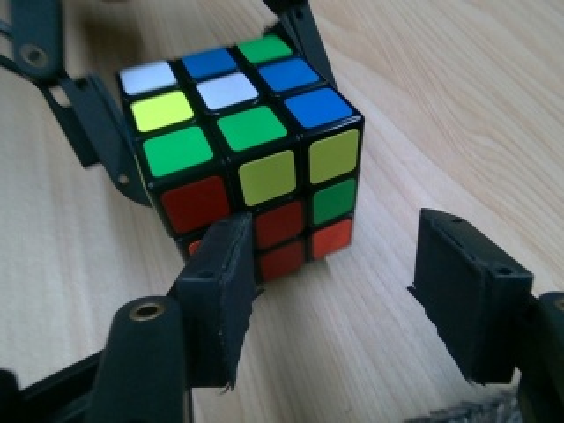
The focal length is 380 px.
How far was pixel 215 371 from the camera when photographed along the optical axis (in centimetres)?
6.9

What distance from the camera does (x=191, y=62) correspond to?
0.328 feet

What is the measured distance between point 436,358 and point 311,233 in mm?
65

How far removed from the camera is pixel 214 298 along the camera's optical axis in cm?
6.5

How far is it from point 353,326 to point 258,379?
38mm

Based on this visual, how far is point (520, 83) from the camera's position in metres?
0.21

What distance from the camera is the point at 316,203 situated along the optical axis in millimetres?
114

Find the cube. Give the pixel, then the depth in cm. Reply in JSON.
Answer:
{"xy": [238, 133], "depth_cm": 8.3}

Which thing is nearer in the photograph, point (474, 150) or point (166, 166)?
point (166, 166)

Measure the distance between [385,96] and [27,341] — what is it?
7.35 inches

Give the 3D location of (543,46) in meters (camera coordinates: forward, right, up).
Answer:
(0.234, 0.167, 0.105)

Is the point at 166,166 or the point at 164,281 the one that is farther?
the point at 164,281

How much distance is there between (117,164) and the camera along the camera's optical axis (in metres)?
0.11

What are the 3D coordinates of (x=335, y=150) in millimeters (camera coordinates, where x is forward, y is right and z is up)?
(89, 13, 14)

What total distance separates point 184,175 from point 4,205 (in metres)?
0.12

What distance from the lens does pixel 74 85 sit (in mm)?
102

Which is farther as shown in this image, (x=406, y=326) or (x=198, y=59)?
(x=406, y=326)

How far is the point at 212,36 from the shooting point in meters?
0.22
